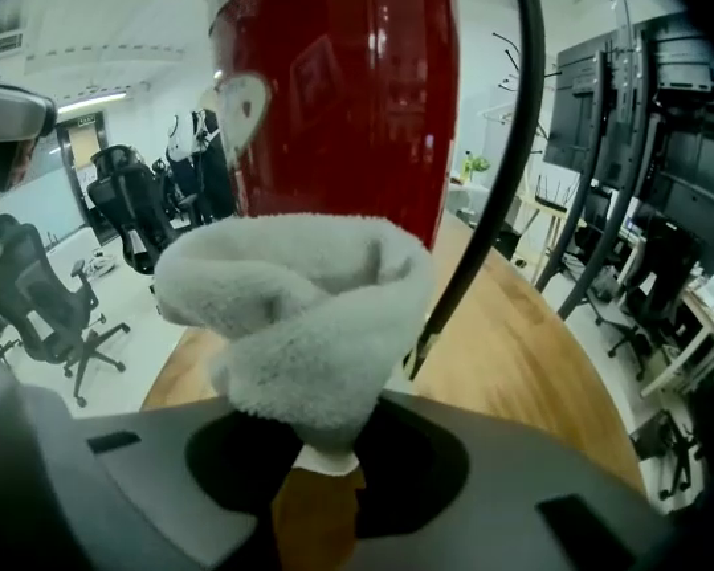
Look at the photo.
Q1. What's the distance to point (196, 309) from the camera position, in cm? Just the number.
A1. 5.4

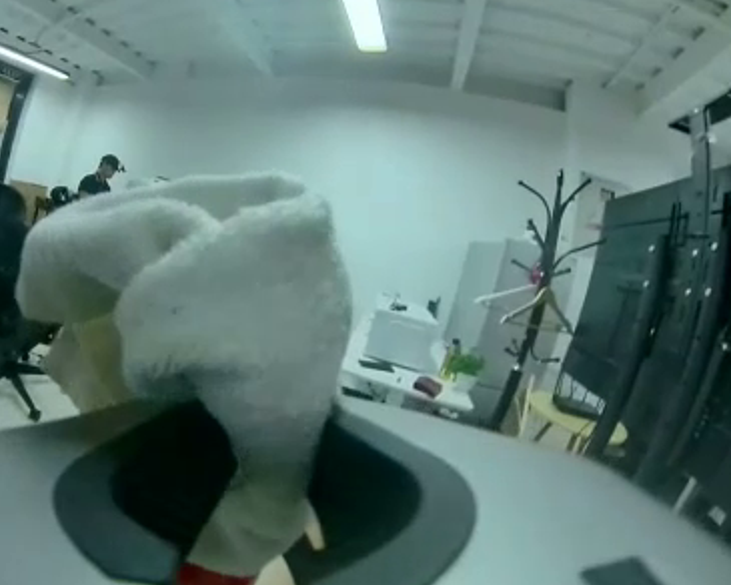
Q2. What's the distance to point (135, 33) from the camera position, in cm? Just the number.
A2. 169.2

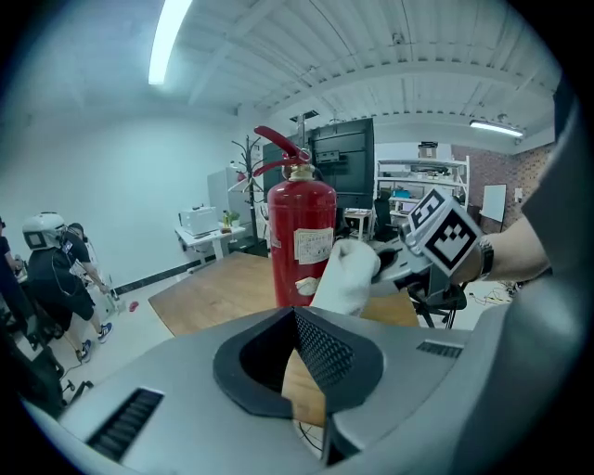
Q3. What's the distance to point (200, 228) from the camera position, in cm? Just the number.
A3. 126.8

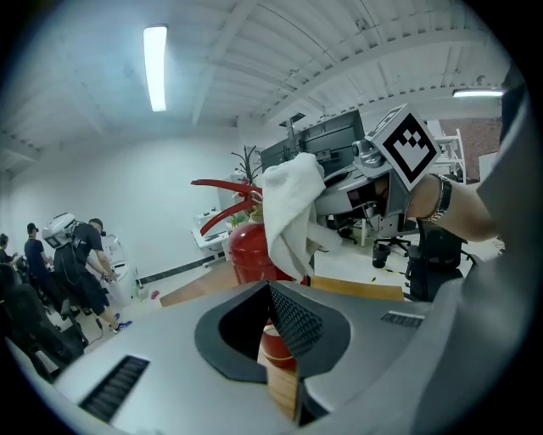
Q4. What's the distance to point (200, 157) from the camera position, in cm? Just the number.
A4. 206.4

